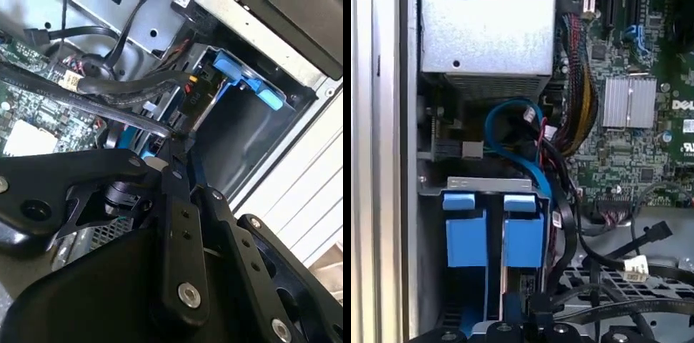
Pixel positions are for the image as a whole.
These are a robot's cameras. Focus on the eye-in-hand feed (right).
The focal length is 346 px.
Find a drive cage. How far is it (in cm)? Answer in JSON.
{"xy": [478, 185], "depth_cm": 18.0}
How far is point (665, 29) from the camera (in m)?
0.294
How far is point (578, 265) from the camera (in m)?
0.318
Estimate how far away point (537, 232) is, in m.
0.183
